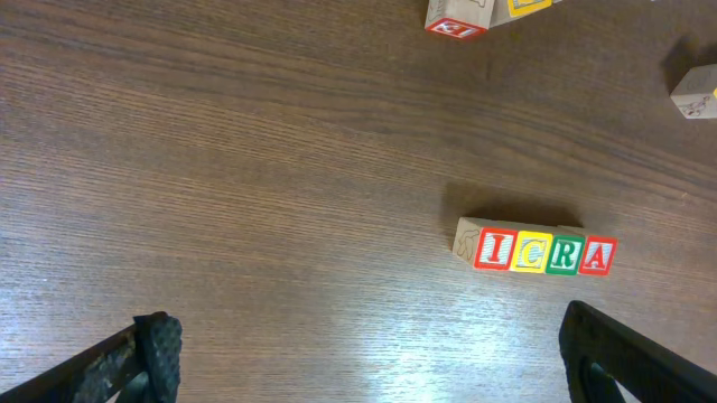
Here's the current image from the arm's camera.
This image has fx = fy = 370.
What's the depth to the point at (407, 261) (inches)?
10.6in
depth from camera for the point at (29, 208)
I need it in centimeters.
20.2cm
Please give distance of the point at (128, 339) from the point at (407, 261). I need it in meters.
0.212m
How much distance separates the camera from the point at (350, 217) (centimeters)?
25.1cm
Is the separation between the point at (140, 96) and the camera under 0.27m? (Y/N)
Y
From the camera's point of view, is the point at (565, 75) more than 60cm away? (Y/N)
N
